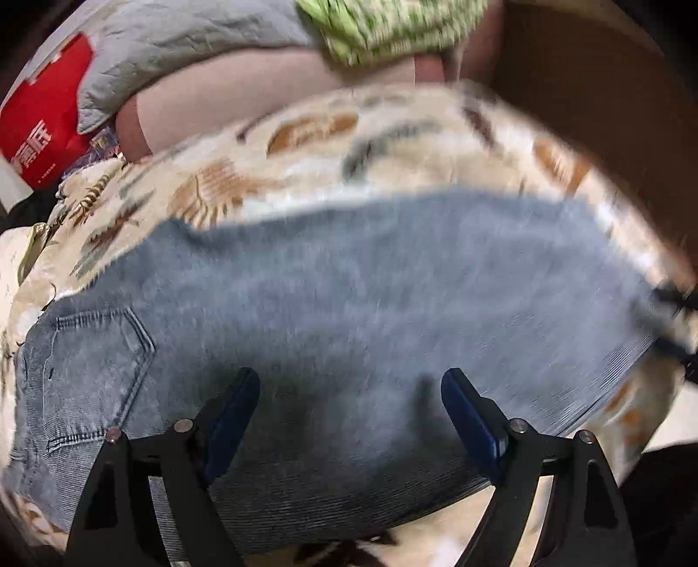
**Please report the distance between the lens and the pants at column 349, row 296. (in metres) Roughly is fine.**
Approximately 0.15 metres.

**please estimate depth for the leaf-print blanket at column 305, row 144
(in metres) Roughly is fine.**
Roughly 0.30 metres from the viewpoint.

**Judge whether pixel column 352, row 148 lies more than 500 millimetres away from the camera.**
nope

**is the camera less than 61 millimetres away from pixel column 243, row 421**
nope

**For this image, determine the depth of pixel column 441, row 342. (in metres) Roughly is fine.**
Around 0.14 metres.

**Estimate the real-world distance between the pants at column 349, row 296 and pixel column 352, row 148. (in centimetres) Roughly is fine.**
I get 22 centimetres.

